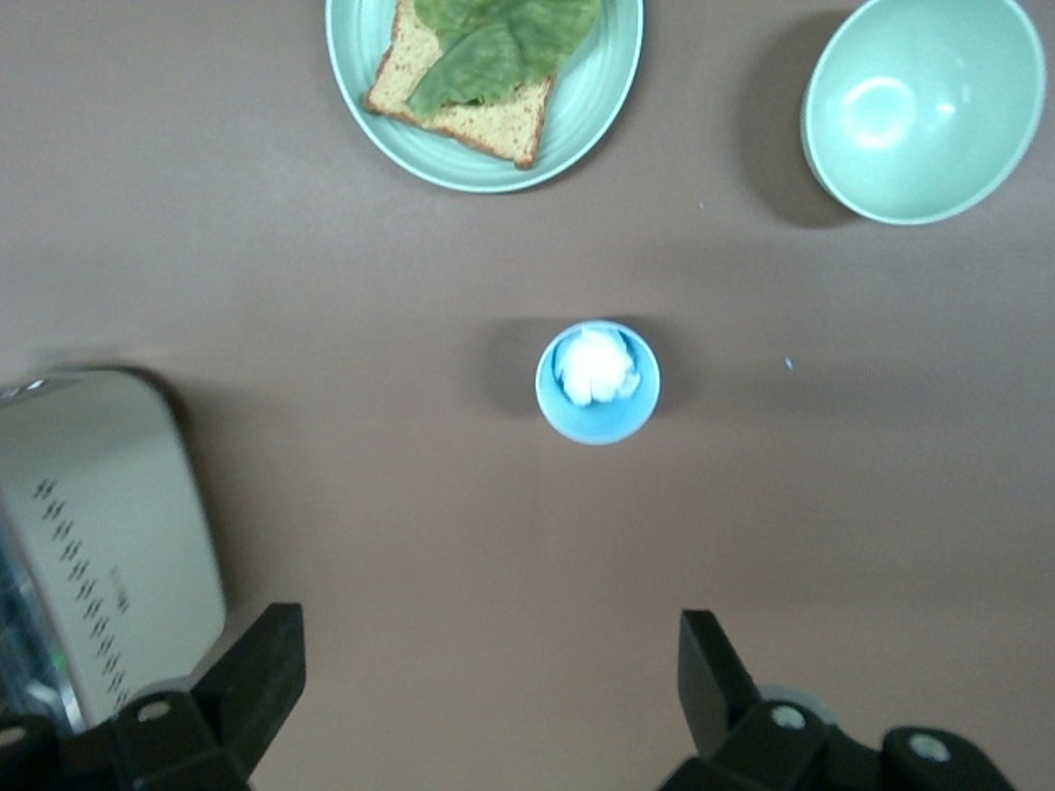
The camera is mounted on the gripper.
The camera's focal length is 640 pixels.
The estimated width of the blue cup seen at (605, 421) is 82 millimetres.
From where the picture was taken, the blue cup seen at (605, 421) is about 432 millimetres away.
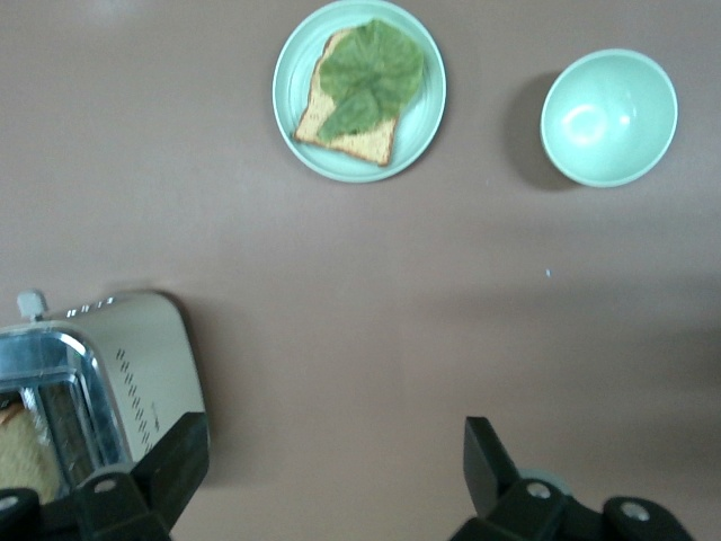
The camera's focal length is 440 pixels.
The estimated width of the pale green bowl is 135 millimetres.
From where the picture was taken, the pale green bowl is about 486 millimetres away.
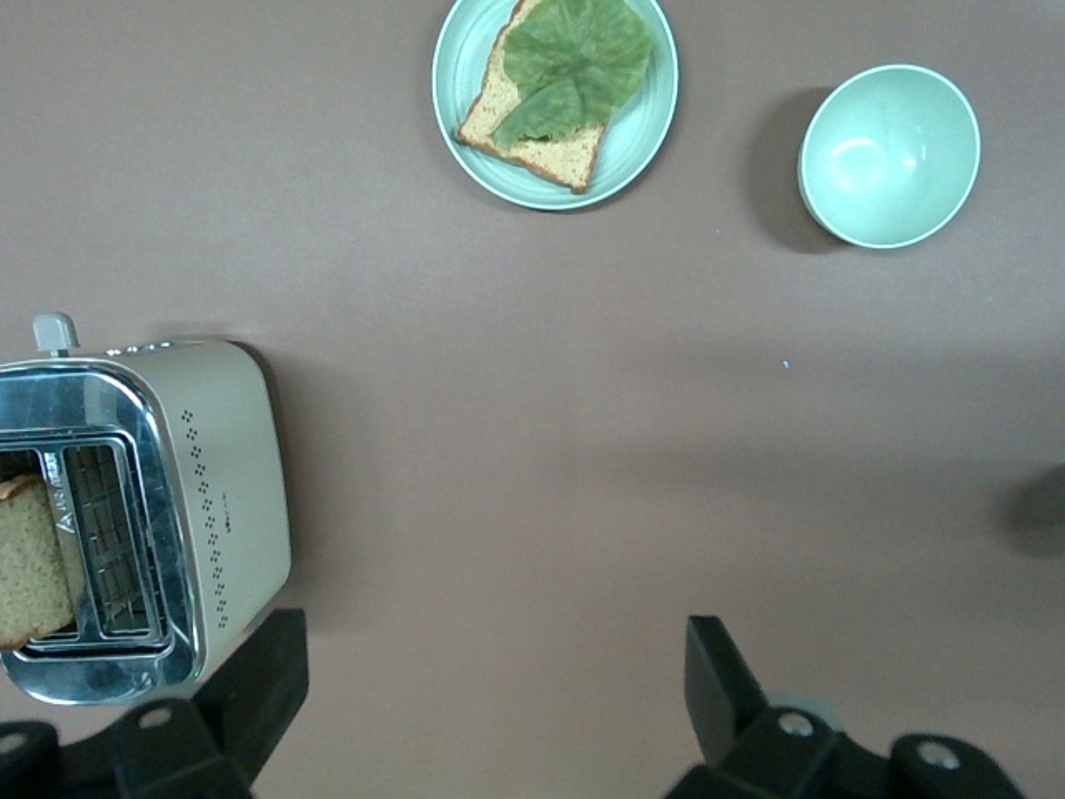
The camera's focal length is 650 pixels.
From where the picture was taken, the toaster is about 424 millimetres away.
